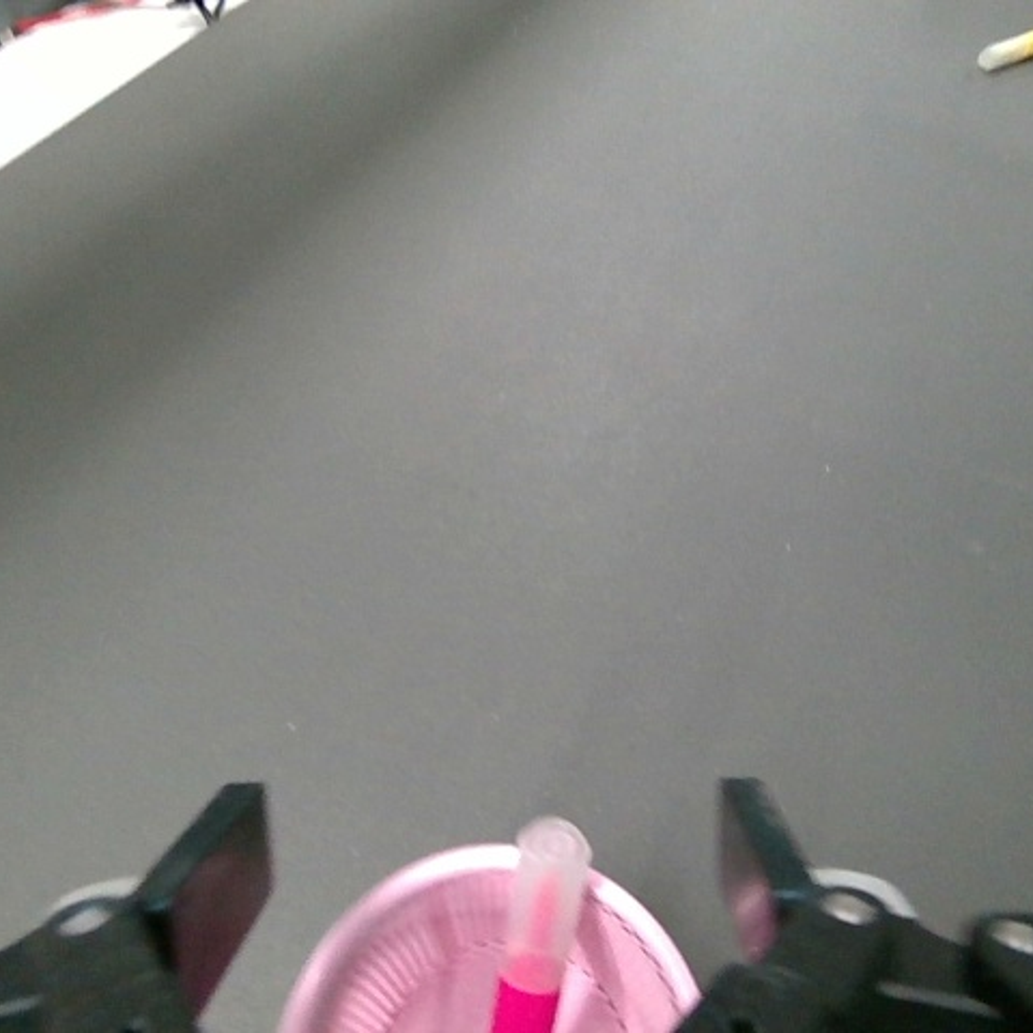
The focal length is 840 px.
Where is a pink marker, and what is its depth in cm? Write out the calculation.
Pixel: (543, 922)
Endpoints: (509, 922), (575, 932)
Size in the image = sqrt((575 - 509)^2 + (932 - 922)^2) = 67 px
Real size: about 1.5 cm
Distance = focal length * real size / size in the image = 840 * 1.5 / 67 = 18.8 cm
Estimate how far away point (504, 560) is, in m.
0.35
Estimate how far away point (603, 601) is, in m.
0.34
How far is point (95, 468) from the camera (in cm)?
37.2
